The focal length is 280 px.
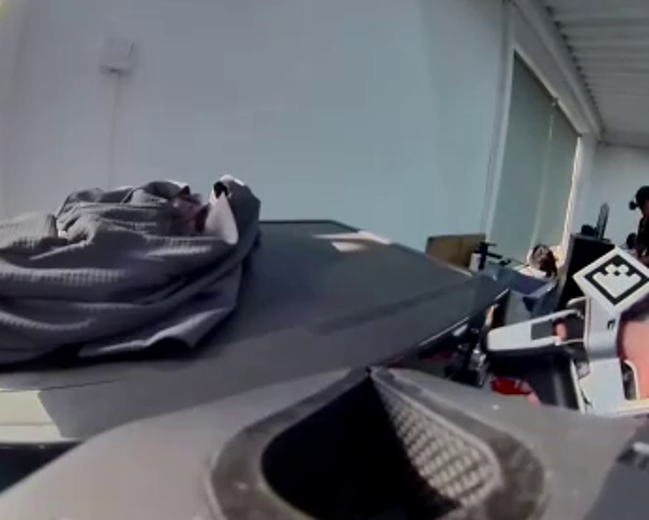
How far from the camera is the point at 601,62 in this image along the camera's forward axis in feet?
5.185

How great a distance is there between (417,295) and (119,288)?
0.918ft

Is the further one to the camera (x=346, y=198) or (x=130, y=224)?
(x=346, y=198)

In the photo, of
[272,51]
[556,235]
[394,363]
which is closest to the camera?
[394,363]

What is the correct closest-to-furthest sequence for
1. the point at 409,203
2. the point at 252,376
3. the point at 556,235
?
the point at 252,376 → the point at 409,203 → the point at 556,235

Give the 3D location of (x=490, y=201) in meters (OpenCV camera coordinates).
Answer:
(1.067, -0.367, 1.602)

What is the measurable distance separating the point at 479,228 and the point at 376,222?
37.06 inches

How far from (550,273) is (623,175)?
1.918 m

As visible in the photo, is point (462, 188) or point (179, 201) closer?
point (179, 201)

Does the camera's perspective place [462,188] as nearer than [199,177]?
No

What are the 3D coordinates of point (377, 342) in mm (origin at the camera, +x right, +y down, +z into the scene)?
(41, 66, 218)

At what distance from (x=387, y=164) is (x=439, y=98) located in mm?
470

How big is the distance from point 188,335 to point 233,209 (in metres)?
0.198

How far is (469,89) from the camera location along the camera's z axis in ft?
4.054

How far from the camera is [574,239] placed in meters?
1.831

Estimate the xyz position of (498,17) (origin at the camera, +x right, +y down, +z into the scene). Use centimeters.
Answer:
(104.6, -152.6, 119.3)

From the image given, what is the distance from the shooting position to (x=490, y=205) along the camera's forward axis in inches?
63.54

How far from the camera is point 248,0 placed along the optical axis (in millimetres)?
631

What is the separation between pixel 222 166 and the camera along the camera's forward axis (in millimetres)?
784

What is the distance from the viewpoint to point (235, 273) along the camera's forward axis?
307mm

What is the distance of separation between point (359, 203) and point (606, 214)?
3047 mm

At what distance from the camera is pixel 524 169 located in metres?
2.116

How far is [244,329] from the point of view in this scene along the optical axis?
227 millimetres
